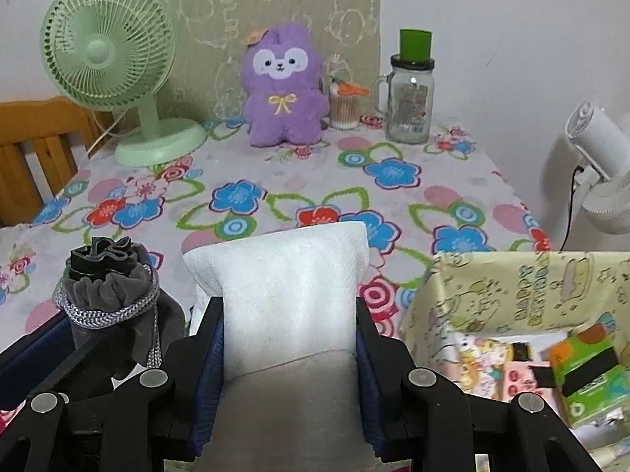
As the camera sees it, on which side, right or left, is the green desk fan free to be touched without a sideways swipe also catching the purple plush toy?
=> left
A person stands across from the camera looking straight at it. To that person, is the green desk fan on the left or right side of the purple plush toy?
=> right
